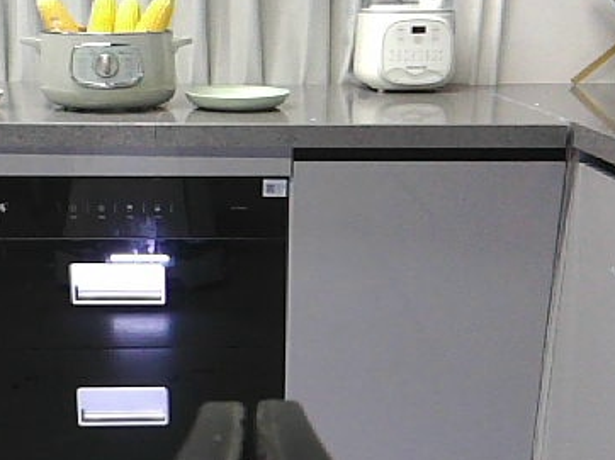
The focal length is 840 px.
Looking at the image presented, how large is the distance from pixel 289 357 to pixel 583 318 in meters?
0.491

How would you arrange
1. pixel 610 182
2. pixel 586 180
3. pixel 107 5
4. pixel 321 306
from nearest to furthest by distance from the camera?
pixel 610 182 → pixel 586 180 → pixel 321 306 → pixel 107 5

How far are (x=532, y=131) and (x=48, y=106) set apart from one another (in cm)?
85.0

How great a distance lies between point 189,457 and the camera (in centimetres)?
9.7

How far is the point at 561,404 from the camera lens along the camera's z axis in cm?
146.4

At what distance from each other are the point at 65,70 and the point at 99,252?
313 mm

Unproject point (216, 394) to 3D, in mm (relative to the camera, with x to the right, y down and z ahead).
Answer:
(-163, 298, 1506)

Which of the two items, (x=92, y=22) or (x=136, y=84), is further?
(x=92, y=22)

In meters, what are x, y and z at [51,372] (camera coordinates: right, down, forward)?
(-0.452, 0.253, 1.465)

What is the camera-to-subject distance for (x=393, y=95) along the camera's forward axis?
1.754m

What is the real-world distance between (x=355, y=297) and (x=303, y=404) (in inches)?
8.90

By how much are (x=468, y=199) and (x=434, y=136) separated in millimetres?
126

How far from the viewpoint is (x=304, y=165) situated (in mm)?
1398

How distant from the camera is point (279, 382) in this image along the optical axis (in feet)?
4.955

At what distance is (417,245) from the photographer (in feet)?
4.765

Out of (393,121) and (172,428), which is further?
(172,428)

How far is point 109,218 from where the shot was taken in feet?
4.586

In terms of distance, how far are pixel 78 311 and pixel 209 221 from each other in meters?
0.279

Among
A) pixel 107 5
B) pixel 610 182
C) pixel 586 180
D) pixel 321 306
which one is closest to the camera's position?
pixel 610 182

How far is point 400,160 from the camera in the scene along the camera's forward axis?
1.417m

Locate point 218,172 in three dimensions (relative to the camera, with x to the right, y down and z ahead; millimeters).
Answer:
(-147, -96, 1393)

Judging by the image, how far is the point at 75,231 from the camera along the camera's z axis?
4.589ft

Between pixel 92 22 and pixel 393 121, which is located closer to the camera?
pixel 393 121
